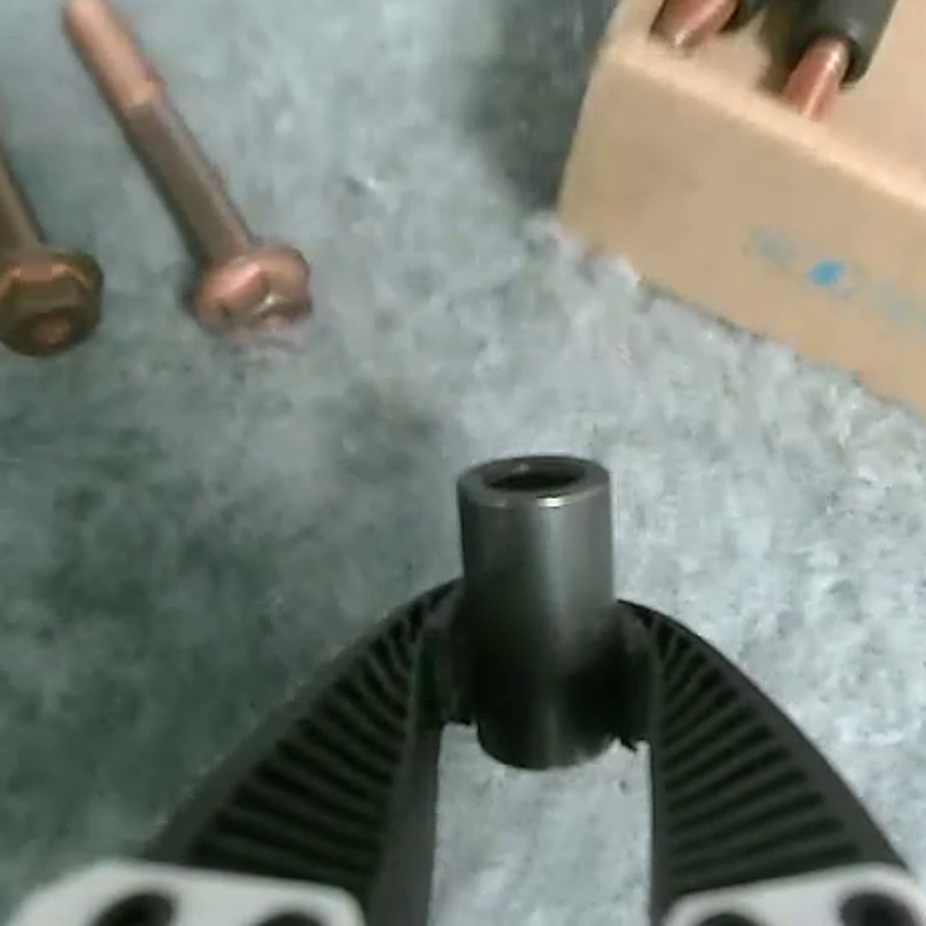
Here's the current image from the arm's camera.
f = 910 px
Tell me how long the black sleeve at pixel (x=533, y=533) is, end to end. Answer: Probably 0.040 meters.
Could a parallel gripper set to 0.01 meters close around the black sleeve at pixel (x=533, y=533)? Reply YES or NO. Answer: NO.
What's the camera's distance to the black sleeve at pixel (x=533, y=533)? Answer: Estimated at 0.108 meters.
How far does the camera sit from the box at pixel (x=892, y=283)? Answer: Depth: 0.146 meters.
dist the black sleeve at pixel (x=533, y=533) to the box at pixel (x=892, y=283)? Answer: approx 0.076 meters
